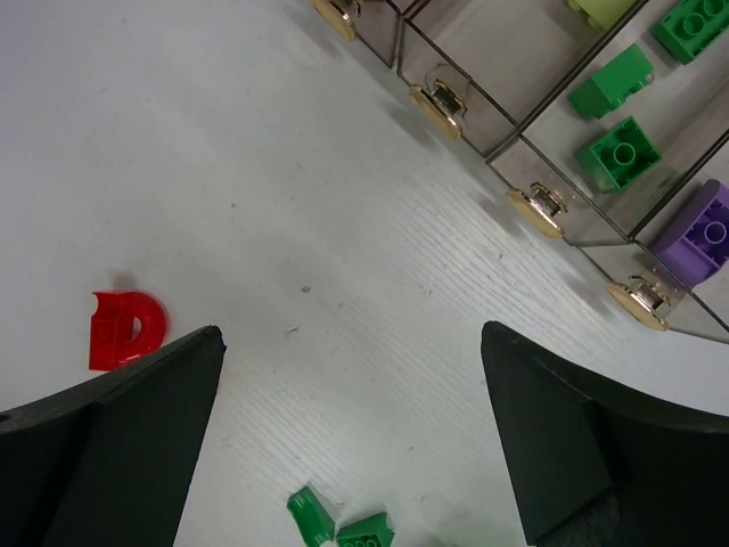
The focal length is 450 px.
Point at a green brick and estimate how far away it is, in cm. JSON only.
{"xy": [616, 160], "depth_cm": 26.2}
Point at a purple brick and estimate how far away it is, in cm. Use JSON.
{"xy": [691, 244], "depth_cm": 26.3}
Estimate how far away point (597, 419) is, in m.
0.075
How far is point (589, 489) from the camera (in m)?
0.077
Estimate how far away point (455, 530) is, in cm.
29.4
